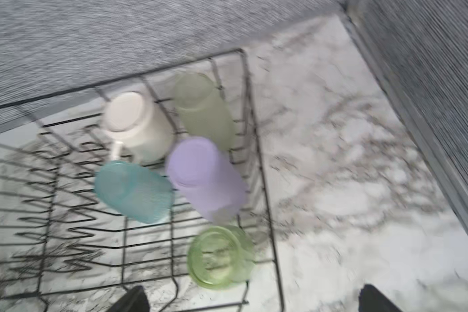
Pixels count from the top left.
Q1. Which way does the white mug travel if it's shoved inward, toward the photo's middle, left or right?
A: left
B: right
A1. B

Q2. If I rotate the picture 270 degrees clockwise, is the gripper below or above the pale green textured tumbler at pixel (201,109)?
A: above
B: below
A2. A

